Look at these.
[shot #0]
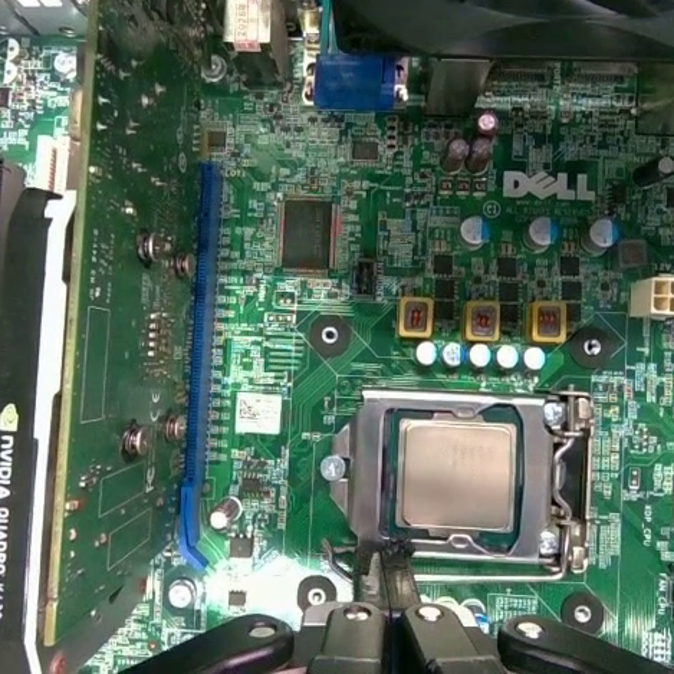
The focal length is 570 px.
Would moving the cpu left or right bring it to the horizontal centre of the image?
Left.
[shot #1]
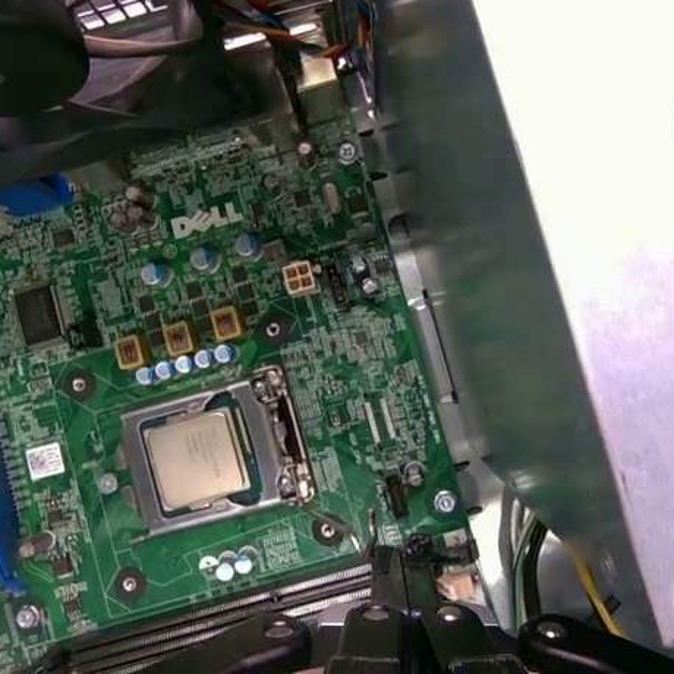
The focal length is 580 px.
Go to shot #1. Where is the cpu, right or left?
Left.
